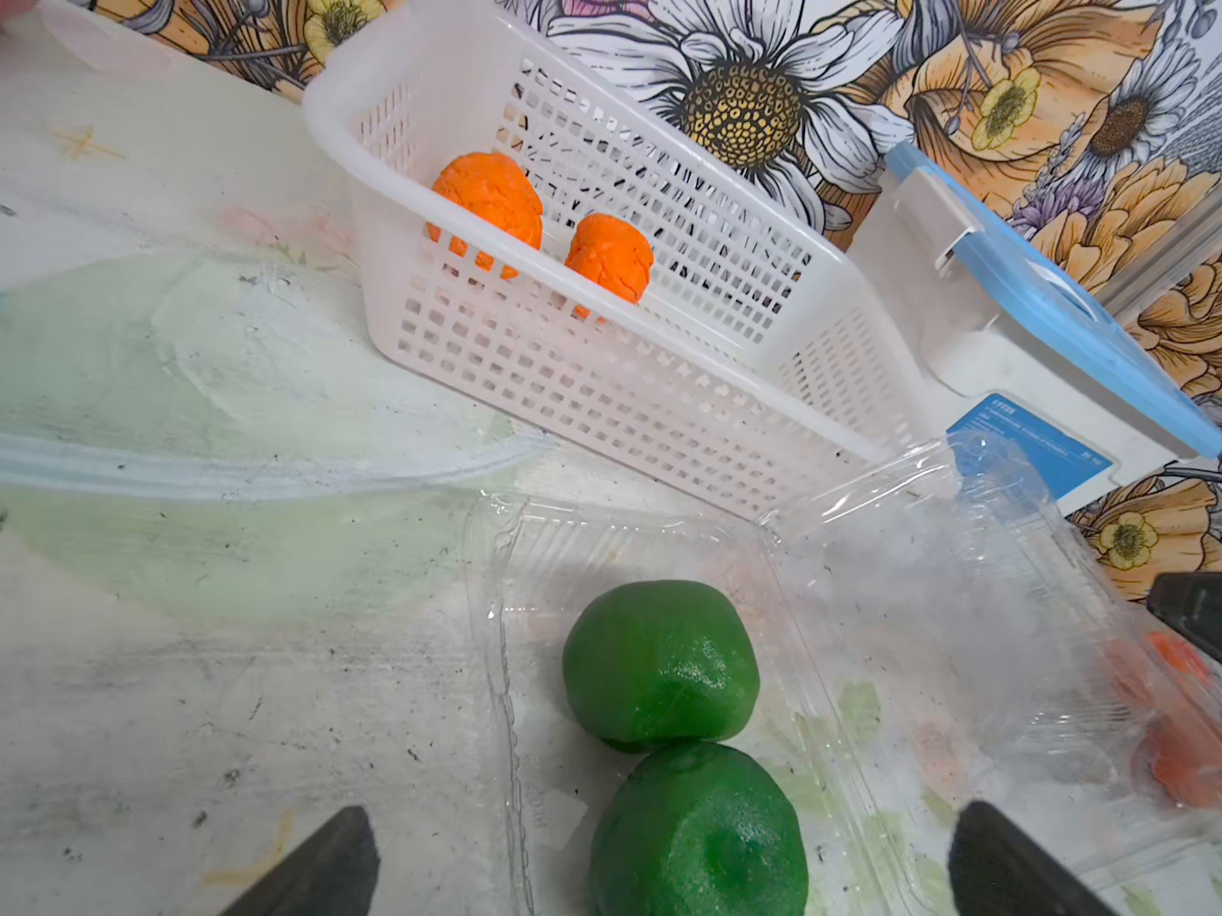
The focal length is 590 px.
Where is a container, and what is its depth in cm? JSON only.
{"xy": [1037, 369], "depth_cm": 42.3}
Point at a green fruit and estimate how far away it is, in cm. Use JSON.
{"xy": [699, 859], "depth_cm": 18.7}
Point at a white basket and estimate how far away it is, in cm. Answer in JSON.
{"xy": [745, 384], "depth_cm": 26.0}
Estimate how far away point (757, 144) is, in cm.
50.9
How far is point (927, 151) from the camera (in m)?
0.550
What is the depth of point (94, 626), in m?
0.174
